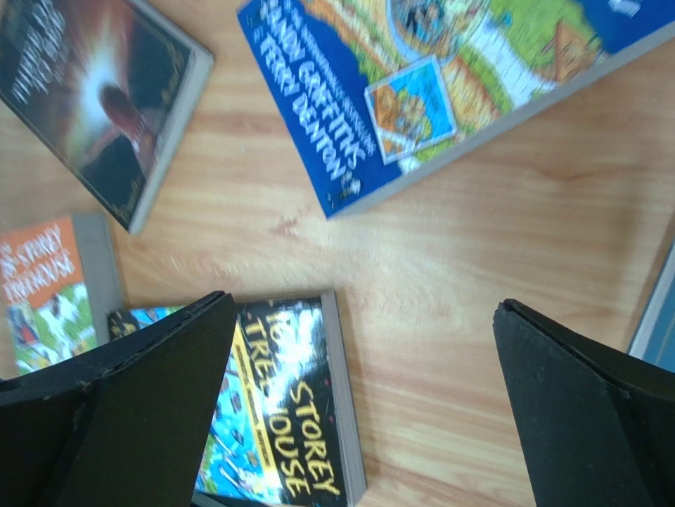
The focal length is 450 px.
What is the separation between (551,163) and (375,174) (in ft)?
0.276

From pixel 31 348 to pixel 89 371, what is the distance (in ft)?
1.298

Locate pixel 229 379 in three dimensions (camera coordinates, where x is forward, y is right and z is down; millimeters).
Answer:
(301, -70, 82)

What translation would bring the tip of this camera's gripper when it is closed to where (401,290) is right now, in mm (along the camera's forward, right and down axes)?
(107, 28, 4)

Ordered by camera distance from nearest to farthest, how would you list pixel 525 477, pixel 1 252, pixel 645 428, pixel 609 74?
1. pixel 645 428
2. pixel 609 74
3. pixel 525 477
4. pixel 1 252

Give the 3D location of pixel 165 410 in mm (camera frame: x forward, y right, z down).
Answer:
(103, -38, 35)

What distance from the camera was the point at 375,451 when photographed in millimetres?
280

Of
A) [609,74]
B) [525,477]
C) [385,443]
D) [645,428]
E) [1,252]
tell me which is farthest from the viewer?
[1,252]

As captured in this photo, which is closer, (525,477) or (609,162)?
(609,162)

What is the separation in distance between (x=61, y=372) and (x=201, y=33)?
0.273 meters

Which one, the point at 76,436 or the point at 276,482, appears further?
the point at 276,482

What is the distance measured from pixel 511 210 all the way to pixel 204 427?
0.557ft

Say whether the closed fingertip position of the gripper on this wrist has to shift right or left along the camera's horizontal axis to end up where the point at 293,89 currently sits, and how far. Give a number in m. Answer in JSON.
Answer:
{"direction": "left", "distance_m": 0.031}

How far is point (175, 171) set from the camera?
0.330 m

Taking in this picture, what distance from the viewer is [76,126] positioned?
360 millimetres

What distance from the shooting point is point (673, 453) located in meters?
0.059

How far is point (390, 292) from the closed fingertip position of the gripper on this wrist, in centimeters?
11.3

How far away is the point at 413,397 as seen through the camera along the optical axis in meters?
0.262

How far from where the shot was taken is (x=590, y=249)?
206 millimetres

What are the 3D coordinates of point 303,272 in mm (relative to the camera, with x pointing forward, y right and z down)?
(287, -21, 12)

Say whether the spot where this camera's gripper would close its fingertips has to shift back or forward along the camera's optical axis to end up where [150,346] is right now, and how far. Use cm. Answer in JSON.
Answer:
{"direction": "back", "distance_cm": 5.0}

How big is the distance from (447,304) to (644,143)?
4.72 inches

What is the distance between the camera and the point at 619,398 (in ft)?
0.235

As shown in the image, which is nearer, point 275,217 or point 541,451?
point 541,451

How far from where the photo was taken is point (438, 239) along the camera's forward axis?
0.793ft

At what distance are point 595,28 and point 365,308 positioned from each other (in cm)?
17.7

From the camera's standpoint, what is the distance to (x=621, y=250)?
0.655 feet
